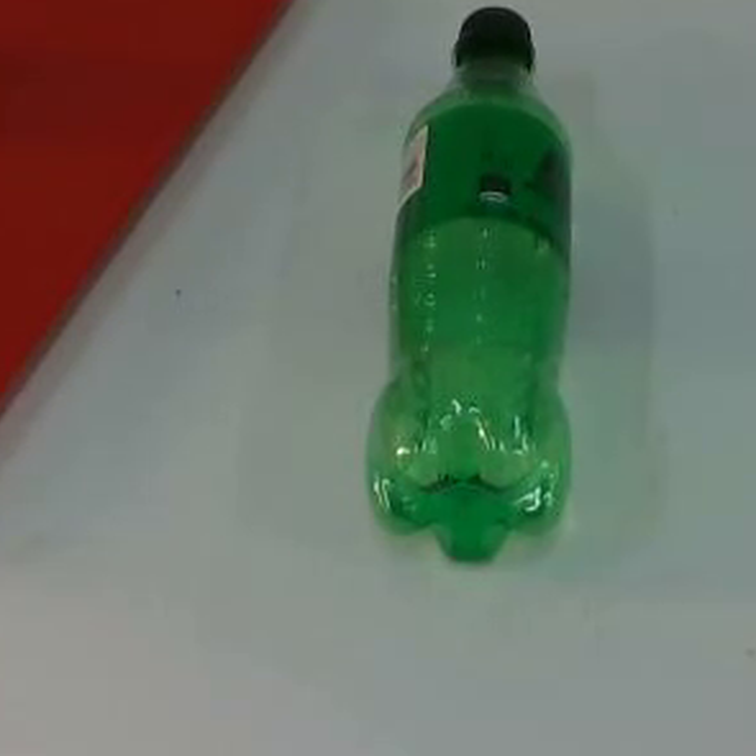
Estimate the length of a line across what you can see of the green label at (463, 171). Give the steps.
Real span ≈ 5.5 cm
Endpoints: (406, 165), (569, 183)
Apparent span = √((569 − 406)² + (183 − 165)²) = 164 px
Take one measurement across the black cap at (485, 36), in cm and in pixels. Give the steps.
Real span ≈ 2.7 cm
Endpoints: (460, 36), (532, 38)
Apparent span = √((532 − 460)² + (38 − 36)²) = 72 px
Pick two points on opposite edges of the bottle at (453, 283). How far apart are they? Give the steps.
Real span ≈ 5.6 cm
Endpoints: (389, 283), (566, 285)
Apparent span = √((566 − 389)² + (285 − 283)²) = 177 px
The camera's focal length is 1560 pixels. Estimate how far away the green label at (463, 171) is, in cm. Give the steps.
Depth = focal length × real span ÷ apparent span = 1560 × 5.5 ÷ 164 = 52.3 cm
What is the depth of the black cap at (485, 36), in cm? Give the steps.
Depth = focal length × real span ÷ apparent span = 1560 × 2.7 ÷ 72 = 58.5 cm
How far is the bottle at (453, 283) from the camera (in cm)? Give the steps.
Depth = focal length × real span ÷ apparent span = 1560 × 5.6 ÷ 177 = 49.4 cm
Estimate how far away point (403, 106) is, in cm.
63.2
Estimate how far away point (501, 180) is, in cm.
50.9
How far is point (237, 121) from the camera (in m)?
0.63
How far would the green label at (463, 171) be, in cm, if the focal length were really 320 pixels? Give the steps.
Depth = focal length × real span ÷ apparent span = 320 × 5.5 ÷ 164 = 10.7 cm
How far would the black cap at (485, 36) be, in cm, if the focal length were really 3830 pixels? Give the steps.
Depth = focal length × real span ÷ apparent span = 3830 × 2.7 ÷ 72 = 143.6 cm
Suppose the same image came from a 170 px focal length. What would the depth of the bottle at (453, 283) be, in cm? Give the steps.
Depth = focal length × real span ÷ apparent span = 170 × 5.6 ÷ 177 = 5.4 cm
